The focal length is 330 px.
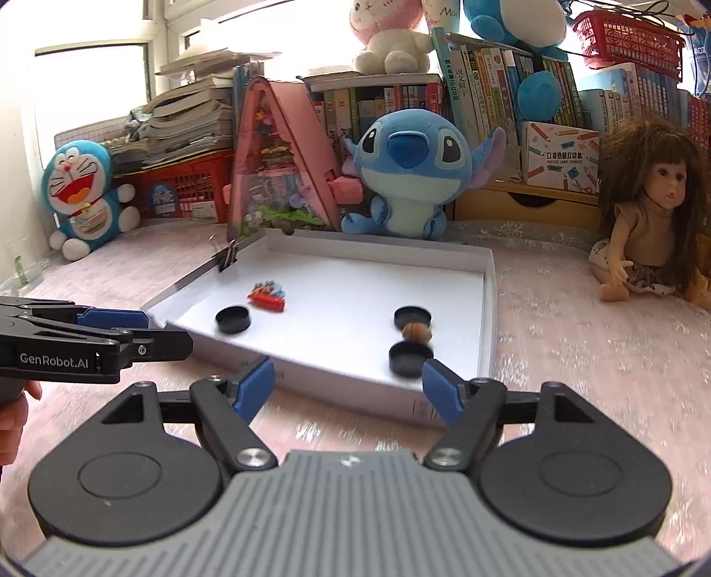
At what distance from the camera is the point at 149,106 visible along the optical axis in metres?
0.49

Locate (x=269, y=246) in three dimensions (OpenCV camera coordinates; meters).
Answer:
(-0.115, -0.051, 0.450)

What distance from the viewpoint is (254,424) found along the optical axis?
0.20 m

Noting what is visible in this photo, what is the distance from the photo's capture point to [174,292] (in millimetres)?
308

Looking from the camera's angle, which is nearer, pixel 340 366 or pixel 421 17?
pixel 340 366

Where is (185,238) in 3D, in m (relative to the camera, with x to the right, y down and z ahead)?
(-0.291, -0.078, 0.526)

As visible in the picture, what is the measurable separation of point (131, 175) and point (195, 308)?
0.47 m

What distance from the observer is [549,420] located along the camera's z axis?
0.207 feet

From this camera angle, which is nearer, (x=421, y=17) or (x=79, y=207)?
(x=421, y=17)

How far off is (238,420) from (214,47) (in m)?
0.66

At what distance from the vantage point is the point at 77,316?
0.566 ft

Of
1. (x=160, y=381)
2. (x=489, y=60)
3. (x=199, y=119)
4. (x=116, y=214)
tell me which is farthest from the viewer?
(x=116, y=214)

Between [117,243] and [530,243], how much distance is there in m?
0.75

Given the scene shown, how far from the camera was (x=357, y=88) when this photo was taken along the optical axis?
46.3 cm

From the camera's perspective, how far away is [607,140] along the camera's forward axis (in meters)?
0.30

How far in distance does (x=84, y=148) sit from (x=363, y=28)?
59.1 centimetres

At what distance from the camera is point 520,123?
0.43 meters

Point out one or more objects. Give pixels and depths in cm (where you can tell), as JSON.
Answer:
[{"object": "blue plush toy", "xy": [409, 169], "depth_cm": 35.5}, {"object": "long-haired doll", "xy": [645, 213]}, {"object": "brown nut-like ball", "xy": [417, 332], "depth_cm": 25.9}]
